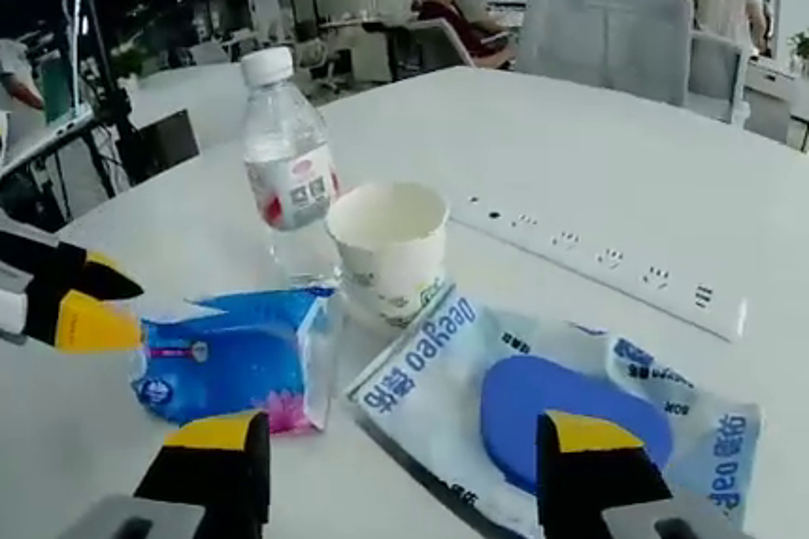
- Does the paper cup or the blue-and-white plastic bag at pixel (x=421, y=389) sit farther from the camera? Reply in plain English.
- The farther one is the paper cup.
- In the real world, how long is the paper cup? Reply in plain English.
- Probably 3.5 inches.
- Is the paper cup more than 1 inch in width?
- Yes.
